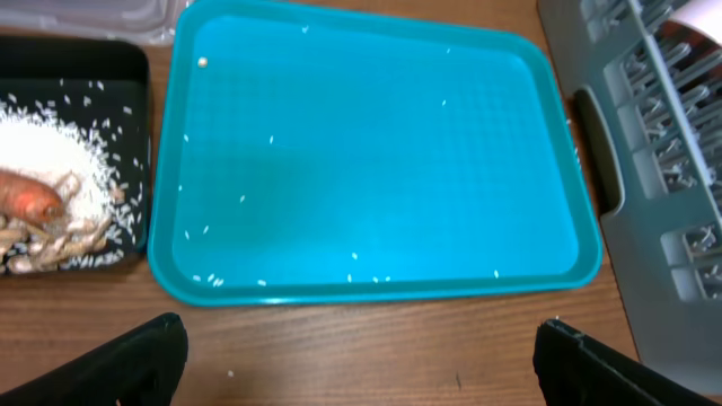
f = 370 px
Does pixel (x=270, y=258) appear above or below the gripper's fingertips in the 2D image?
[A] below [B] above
B
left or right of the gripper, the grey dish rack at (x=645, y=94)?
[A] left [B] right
B
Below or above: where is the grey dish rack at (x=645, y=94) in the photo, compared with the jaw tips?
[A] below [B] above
B
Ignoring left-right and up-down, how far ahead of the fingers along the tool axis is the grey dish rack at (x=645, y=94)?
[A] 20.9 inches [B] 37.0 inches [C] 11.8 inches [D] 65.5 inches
C
